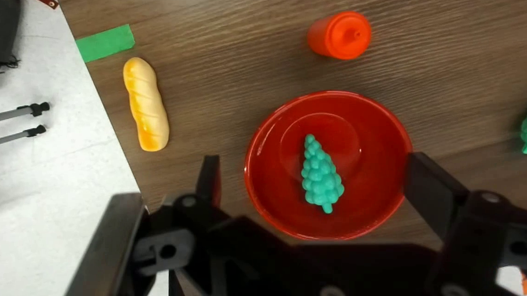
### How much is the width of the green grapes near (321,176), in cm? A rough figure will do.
I'd estimate 4 cm.

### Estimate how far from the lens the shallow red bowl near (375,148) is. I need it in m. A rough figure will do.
That's 0.36 m.

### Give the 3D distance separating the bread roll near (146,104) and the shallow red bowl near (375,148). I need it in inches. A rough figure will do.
Roughly 10 in in a straight line.

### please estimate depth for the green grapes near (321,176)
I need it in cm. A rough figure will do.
Roughly 36 cm.

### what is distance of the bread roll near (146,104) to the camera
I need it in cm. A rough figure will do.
Its depth is about 35 cm.

